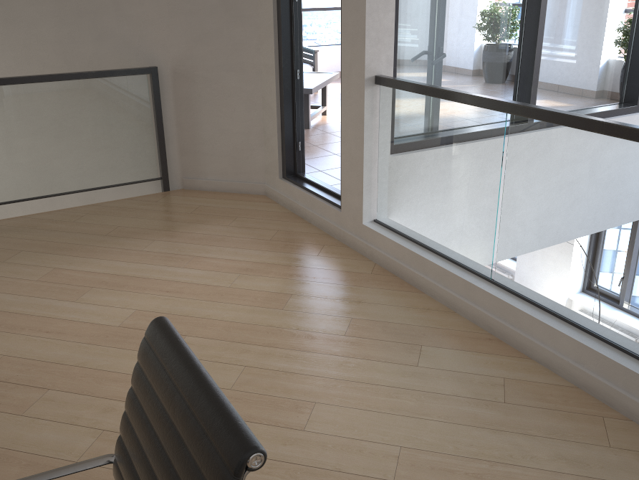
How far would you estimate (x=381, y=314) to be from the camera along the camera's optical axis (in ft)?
10.8

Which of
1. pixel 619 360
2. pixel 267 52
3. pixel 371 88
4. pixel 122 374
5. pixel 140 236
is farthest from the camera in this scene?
pixel 267 52

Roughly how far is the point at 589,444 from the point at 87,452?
1.86 m

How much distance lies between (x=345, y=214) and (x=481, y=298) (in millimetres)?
1243

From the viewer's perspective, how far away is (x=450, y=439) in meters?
2.40

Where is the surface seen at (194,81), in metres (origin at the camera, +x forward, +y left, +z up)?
(4.93, 0.97, 1.23)

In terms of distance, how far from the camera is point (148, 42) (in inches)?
193

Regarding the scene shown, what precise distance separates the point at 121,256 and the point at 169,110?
1554mm

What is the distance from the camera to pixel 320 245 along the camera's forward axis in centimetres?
414

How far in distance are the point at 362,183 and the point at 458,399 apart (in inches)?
63.7

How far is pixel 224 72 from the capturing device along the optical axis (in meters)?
4.84

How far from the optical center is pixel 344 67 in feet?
12.4

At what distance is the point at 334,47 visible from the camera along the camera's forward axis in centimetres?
1032

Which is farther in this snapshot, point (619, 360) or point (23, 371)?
point (23, 371)

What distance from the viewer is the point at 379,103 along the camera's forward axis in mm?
3719

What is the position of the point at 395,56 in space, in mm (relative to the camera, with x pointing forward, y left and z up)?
(3717, -445, 1080)

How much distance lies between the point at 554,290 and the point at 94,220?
324 cm

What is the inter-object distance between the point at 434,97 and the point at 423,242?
832 millimetres

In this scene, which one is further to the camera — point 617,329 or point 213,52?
point 213,52

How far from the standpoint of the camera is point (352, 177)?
3.95 metres

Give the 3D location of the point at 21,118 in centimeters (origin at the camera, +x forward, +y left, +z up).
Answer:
(454, 213, 87)

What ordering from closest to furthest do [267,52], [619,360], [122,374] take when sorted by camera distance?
[619,360]
[122,374]
[267,52]

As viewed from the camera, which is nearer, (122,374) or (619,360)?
(619,360)
